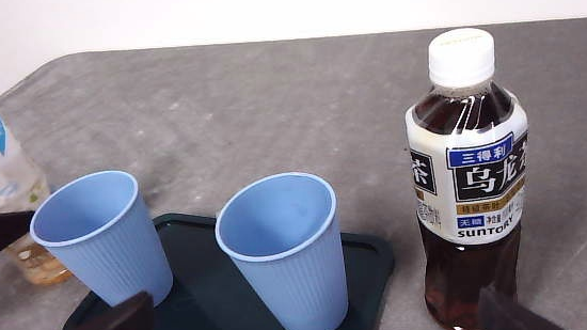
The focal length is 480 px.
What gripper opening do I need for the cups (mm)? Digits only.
77

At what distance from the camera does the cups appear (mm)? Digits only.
345

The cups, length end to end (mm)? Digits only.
122

